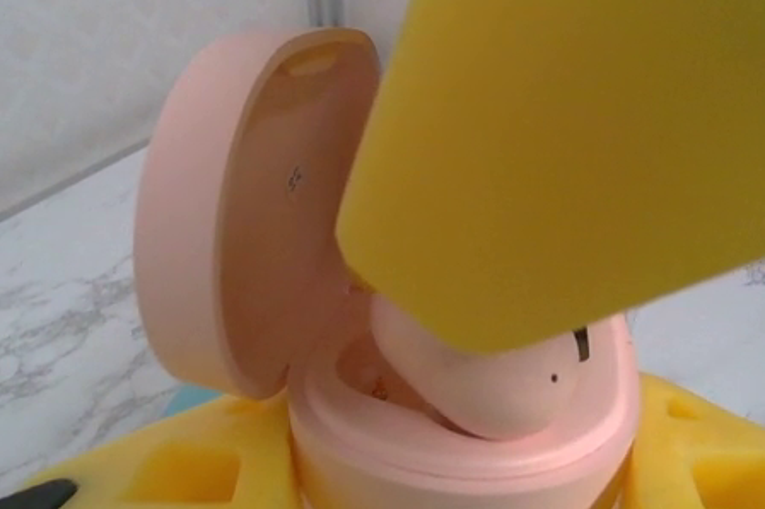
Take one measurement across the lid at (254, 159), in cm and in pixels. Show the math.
Actual size ≈ 3.6 cm
Edges: (225, 390), (271, 32)
Size in pixels = √((271 − 225)² + (390 − 32)²) = 361 px
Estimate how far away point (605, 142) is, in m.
0.036
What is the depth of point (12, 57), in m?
0.565
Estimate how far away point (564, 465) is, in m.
0.063
